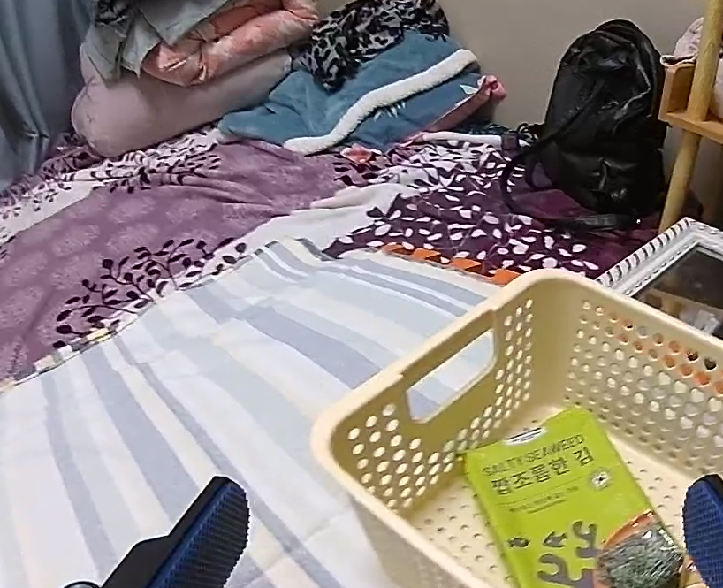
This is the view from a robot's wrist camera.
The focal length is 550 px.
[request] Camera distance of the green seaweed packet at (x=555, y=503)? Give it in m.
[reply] 0.255 m.
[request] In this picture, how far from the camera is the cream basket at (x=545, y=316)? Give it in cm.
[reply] 32.4 cm.
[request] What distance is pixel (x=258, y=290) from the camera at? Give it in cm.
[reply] 69.4 cm.
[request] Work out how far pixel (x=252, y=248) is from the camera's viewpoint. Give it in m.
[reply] 0.798 m.
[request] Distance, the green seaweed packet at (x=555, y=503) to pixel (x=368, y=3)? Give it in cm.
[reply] 121.3 cm.
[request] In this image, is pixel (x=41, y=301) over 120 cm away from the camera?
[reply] No.
